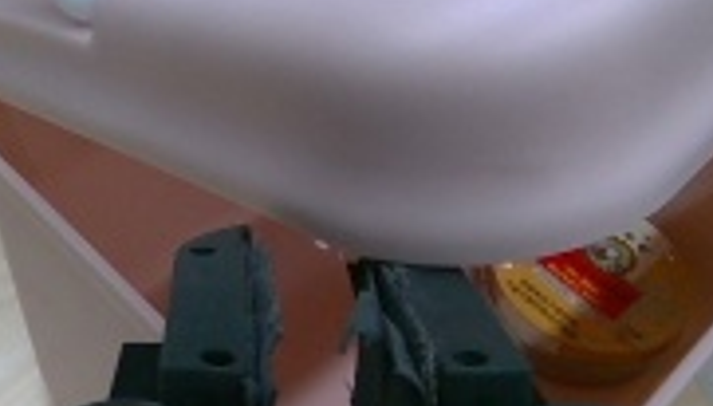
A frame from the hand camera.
<question>Estimate the camera's range to the point at (655, 360). Answer in mm. Roughly is fine. Answer in a sentence.</question>
<answer>The point at (655, 360) appears at a camera distance of 300 millimetres.</answer>
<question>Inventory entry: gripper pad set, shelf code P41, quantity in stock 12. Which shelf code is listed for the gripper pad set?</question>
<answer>P41</answer>
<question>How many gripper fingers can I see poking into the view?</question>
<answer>There are two gripper fingers.</answer>
<question>Need depth of the point at (632, 143) from the camera. Answer in mm. Roughly is fine. Answer in a sentence.</question>
<answer>The distance from the camera to the point at (632, 143) comes out to 93 millimetres.</answer>
<question>At what distance from the camera does the small jar at (596, 297) appear? Answer in mm. Roughly is fine. Answer in a sentence.</question>
<answer>The range from the camera to the small jar at (596, 297) is 304 millimetres.</answer>
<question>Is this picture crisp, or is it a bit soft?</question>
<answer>Soft and somewhat blurry.</answer>
<question>i need the depth for the point at (644, 76)
Answer in mm. Roughly is fine. Answer in a sentence.</question>
<answer>The point at (644, 76) is at a depth of 92 millimetres.</answer>
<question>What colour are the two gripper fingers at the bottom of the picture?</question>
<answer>They are a dark teal-grey.</answer>
